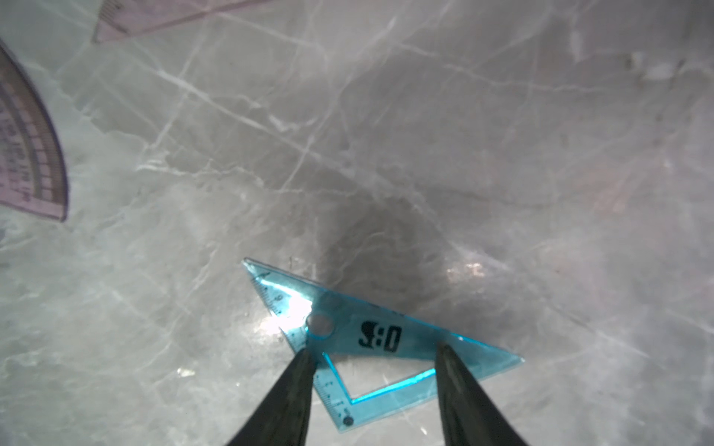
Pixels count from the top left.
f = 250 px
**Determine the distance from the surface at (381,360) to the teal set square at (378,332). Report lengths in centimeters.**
About 1.2cm apart.

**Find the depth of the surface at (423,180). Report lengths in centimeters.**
8.2cm.

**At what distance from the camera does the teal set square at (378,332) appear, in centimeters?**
It's 9.4cm away.

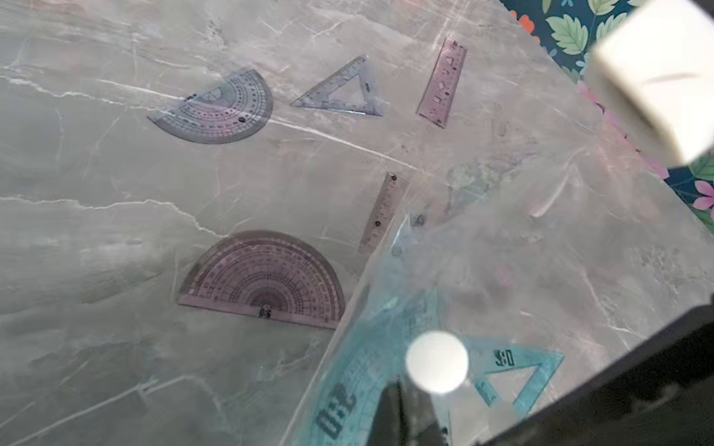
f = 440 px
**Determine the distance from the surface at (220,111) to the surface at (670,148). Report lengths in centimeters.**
About 32.9cm apart.

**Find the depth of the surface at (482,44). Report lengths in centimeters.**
53.7cm.

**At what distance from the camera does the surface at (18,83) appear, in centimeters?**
It's 31.5cm away.

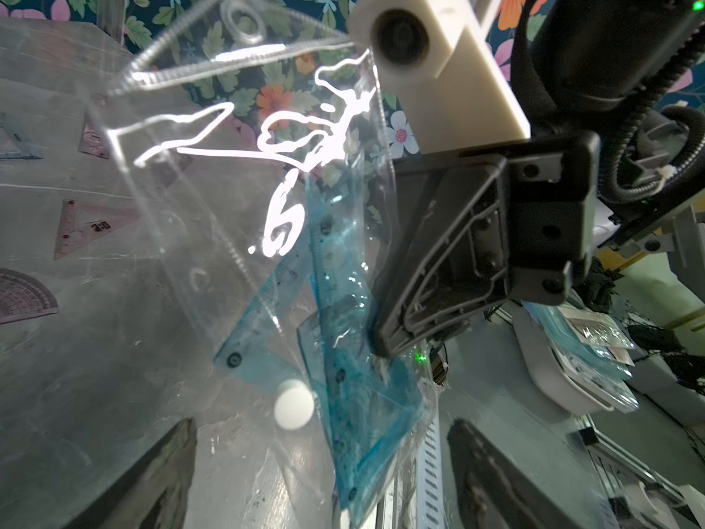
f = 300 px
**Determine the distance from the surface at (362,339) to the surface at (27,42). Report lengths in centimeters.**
About 68.1cm apart.

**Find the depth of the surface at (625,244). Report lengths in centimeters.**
38.0cm.

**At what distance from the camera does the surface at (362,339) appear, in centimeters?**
It's 10.9cm away.

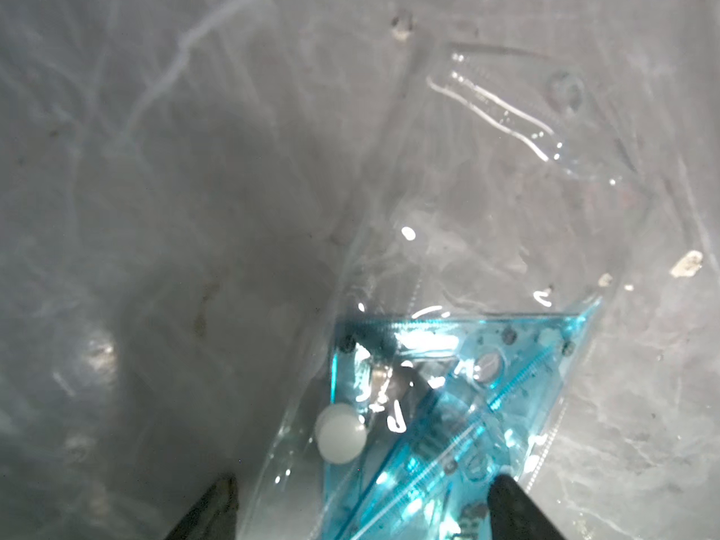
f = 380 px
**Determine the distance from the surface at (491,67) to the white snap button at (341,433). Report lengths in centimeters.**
About 9.1cm apart.

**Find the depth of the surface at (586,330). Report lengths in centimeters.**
11.4cm.

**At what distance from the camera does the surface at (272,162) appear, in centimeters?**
It's 8.0cm away.

